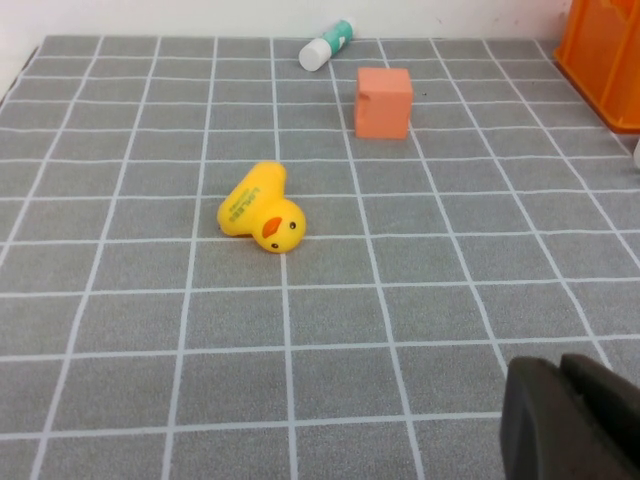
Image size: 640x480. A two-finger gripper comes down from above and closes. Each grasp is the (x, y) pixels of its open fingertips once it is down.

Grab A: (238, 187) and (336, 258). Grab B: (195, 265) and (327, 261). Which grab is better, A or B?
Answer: A

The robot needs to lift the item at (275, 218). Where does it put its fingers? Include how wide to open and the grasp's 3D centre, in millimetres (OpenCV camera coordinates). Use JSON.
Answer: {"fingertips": [[199, 230], [322, 227]], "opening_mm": 68, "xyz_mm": [-31, -11, 335]}

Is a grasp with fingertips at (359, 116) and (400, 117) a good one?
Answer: No

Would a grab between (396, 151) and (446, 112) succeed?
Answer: No

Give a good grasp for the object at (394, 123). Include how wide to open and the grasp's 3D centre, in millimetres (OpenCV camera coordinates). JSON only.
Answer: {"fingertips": [[339, 113], [420, 116]], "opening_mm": 58, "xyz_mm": [46, -98, 441]}

